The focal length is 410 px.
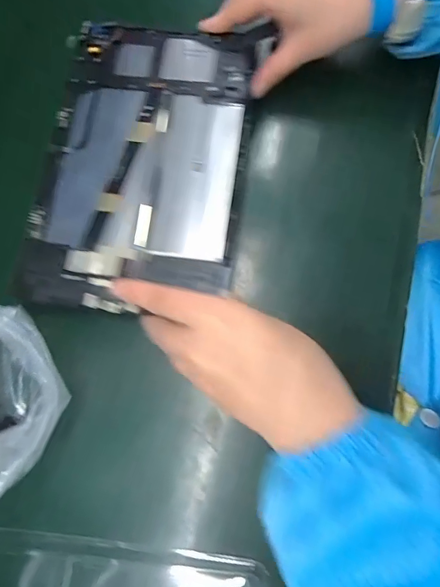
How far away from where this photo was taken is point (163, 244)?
0.993 feet

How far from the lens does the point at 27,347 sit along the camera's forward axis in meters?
0.292

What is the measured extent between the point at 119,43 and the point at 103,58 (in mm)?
18

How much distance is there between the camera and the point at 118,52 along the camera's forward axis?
1.129 ft

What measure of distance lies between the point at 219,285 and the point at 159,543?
0.589 feet

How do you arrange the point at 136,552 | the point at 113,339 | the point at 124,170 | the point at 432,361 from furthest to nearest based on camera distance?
the point at 432,361, the point at 113,339, the point at 124,170, the point at 136,552

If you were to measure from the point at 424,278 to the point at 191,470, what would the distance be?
12.28 inches

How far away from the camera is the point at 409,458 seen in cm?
19.6

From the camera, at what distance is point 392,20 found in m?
0.295

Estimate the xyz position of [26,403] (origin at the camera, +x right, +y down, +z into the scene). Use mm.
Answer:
(-143, 81, 314)

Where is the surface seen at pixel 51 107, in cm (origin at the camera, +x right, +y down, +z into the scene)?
(-20.0, -22.2, 50.0)

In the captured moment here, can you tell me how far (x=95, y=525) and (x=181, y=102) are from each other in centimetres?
32.1

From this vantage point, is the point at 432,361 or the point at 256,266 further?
the point at 432,361

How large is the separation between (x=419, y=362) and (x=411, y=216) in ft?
0.533

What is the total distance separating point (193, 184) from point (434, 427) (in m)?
0.311

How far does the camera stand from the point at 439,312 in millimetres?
410

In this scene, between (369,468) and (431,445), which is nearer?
(369,468)

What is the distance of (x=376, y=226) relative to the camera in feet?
1.077

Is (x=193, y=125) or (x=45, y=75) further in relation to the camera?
(x=45, y=75)

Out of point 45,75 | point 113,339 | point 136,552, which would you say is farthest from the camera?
point 45,75

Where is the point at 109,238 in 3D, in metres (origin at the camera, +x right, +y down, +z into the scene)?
(-0.081, -0.041, 0.309)

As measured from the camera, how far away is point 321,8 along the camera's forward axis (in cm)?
29.9

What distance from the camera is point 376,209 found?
0.330 m
